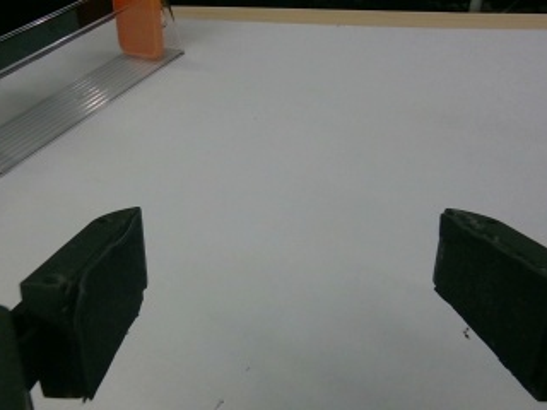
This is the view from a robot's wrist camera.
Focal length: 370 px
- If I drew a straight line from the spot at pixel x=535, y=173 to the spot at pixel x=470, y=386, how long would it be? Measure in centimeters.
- ~13.6 centimeters
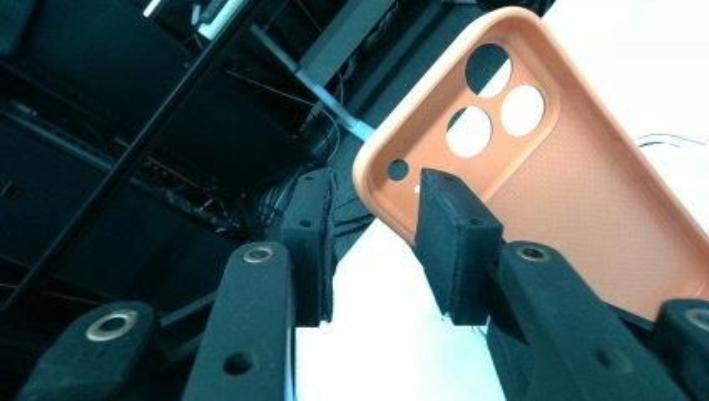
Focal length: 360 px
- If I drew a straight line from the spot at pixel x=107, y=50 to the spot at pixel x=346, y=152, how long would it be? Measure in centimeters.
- ~93.3 centimeters
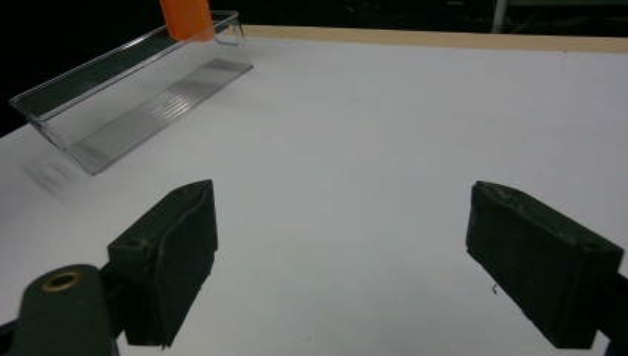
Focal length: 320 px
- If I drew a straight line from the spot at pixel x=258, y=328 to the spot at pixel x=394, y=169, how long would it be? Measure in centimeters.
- ~15.2 centimeters
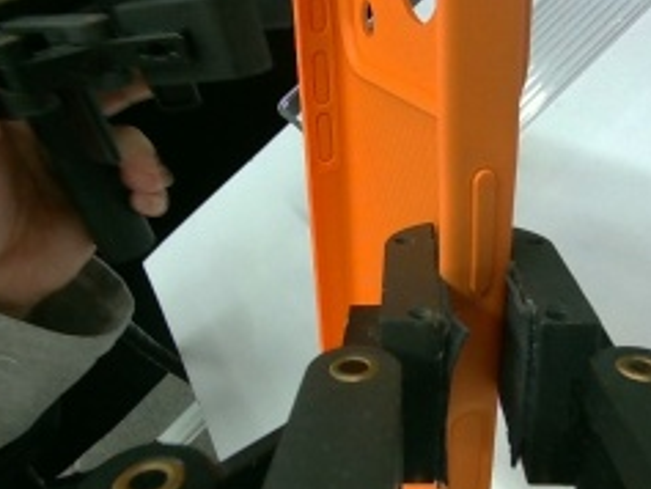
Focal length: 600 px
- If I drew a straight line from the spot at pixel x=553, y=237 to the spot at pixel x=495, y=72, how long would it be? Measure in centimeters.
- ~22.1 centimeters
